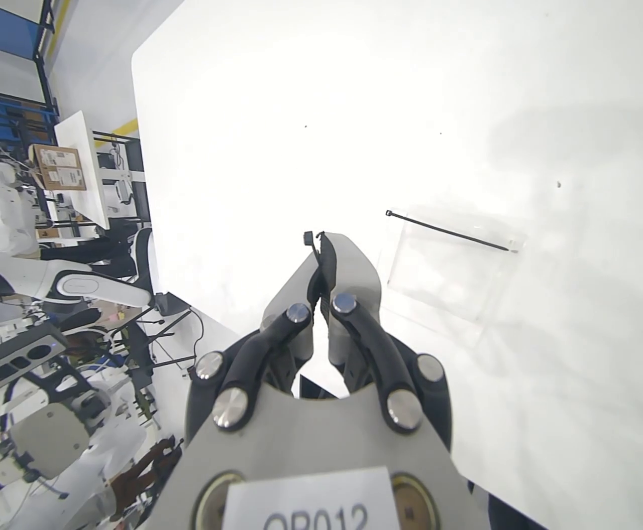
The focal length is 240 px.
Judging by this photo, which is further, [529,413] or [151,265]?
[151,265]

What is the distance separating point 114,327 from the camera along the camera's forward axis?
2433 mm

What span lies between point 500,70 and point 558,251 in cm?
13.9

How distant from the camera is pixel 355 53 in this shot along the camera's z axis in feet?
0.73

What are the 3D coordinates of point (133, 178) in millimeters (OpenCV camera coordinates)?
(-1172, -467, 1357)

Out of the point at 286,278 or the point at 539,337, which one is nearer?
the point at 539,337

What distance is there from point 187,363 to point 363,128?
3461mm

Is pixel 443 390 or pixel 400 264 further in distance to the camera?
pixel 400 264

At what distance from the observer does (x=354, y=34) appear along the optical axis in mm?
218

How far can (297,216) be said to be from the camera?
1.015 feet

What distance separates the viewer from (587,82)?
0.463 ft

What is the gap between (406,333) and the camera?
249 mm

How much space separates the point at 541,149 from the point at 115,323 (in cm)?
343.1

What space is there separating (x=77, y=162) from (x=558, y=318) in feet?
6.55

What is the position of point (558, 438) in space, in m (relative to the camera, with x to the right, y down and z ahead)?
(0.193, 0.153, 0.186)

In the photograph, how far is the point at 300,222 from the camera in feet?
1.01

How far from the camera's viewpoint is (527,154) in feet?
0.54

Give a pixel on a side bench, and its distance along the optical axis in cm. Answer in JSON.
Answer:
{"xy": [85, 200], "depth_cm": 142.1}
